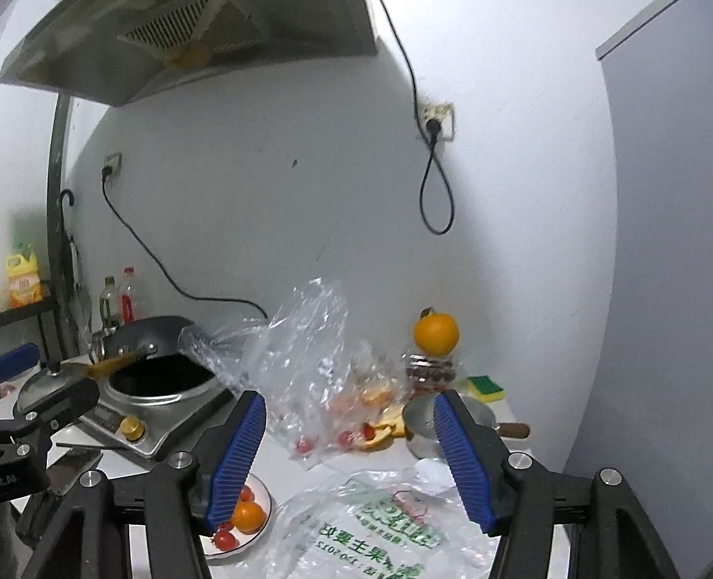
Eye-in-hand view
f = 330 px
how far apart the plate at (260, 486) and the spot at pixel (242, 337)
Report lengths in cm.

35.7

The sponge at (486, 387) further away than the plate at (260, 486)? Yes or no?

yes

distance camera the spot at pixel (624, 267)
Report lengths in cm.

46.1

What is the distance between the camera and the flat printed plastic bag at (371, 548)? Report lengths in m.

0.319

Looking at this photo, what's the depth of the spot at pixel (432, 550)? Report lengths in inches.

12.1

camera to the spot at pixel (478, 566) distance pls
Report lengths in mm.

257

